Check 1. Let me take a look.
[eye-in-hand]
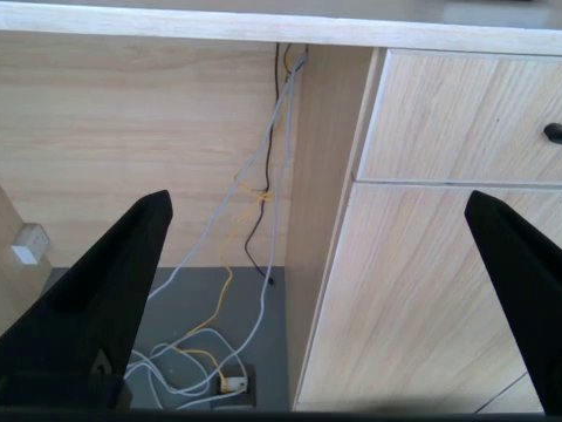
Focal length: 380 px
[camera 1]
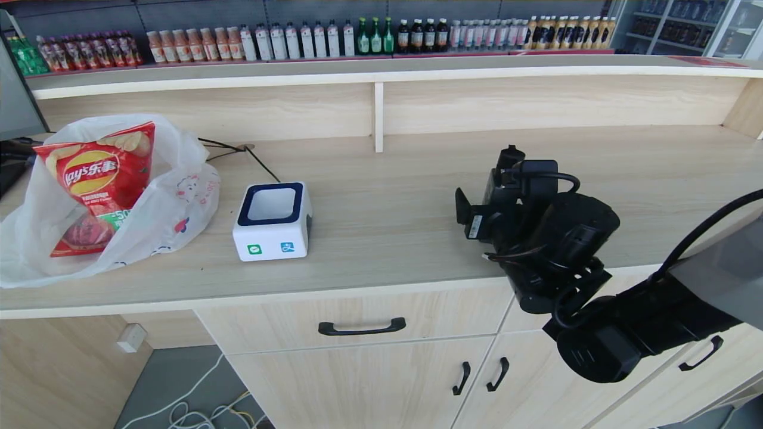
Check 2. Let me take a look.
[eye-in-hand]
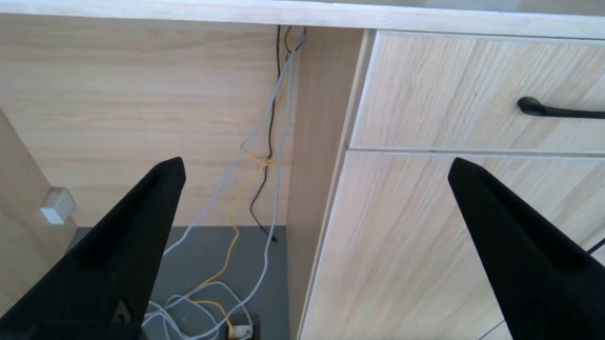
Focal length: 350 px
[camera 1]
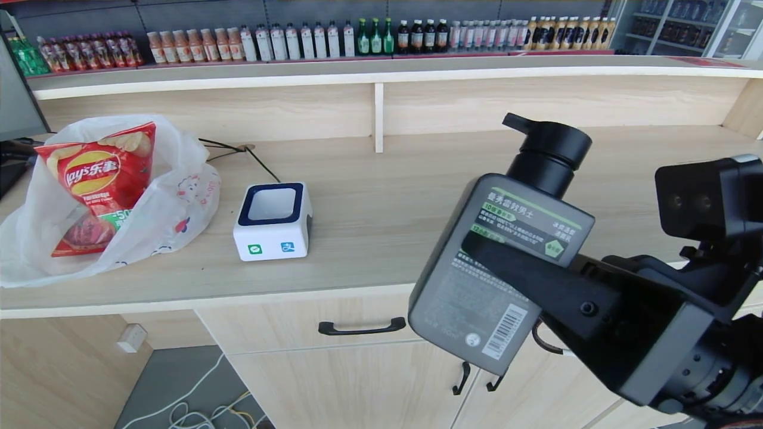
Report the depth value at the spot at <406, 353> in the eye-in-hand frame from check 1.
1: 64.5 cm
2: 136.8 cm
1
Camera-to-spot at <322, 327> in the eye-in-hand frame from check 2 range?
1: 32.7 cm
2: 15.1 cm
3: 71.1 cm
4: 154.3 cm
3
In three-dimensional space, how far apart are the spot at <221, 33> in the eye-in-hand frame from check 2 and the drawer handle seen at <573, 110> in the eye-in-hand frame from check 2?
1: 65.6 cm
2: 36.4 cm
1
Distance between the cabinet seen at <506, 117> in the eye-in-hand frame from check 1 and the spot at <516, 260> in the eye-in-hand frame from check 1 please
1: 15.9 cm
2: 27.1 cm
2
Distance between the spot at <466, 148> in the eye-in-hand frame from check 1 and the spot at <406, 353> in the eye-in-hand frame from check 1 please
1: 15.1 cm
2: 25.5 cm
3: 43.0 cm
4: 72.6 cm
3
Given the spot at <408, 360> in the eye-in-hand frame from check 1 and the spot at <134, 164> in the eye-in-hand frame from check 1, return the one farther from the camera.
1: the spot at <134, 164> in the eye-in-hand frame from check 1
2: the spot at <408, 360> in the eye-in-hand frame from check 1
1
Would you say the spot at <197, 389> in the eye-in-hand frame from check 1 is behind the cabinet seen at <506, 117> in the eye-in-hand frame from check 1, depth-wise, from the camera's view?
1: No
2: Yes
2
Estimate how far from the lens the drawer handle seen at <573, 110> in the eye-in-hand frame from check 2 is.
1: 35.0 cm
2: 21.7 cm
1
